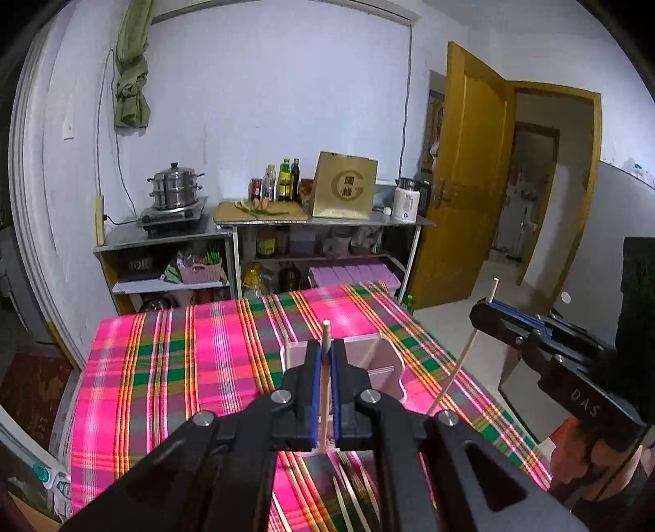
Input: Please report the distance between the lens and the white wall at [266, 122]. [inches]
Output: Looks like 47.9 in.
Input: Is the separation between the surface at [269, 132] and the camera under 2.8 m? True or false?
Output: true
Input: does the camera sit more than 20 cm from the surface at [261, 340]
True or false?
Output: true
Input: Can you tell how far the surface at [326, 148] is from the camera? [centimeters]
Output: 139.8 cm.
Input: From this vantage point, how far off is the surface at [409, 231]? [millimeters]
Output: Its depth is about 1457 mm.
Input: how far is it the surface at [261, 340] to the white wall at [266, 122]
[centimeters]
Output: My estimate is 127.8 cm.
